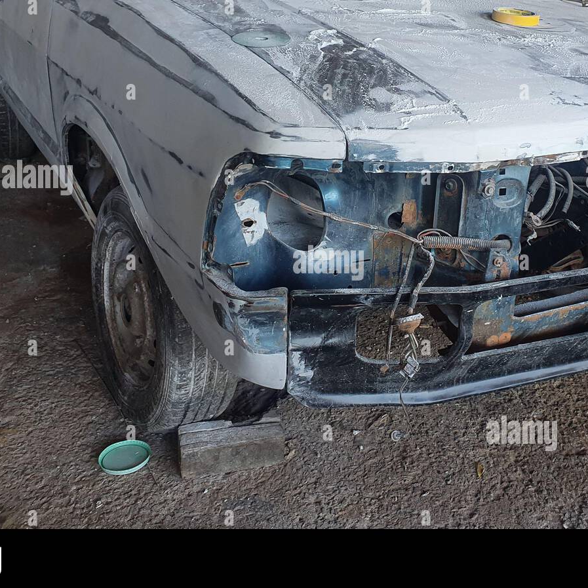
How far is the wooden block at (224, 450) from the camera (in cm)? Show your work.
Edge pixels: (178, 453), (285, 440)
Real size ~ 35.7 cm
Size in pixels = sqrt((285 - 178)**2 + (453 - 440)**2) = 108 px
Focal length ~ 730 px
Depth = focal length * real size / size in pixels = 730 * 35.7 / 108 = 241.3 cm
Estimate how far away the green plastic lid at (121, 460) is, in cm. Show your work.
Edge pixels: (99, 466), (151, 448)
Real size ~ 18.3 cm
Size in pixels = sqrt((151 - 99)**2 + (466 - 448)**2) = 55 px
Depth = focal length * real size / size in pixels = 730 * 18.3 / 55 = 242.9 cm
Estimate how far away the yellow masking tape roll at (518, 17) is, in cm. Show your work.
Edge pixels: (491, 14), (539, 20)
Real size ~ 16.5 cm
Size in pixels = sqrt((539 - 491)**2 + (20 - 14)**2) = 48 px
Depth = focal length * real size / size in pixels = 730 * 16.5 / 48 = 250.9 cm
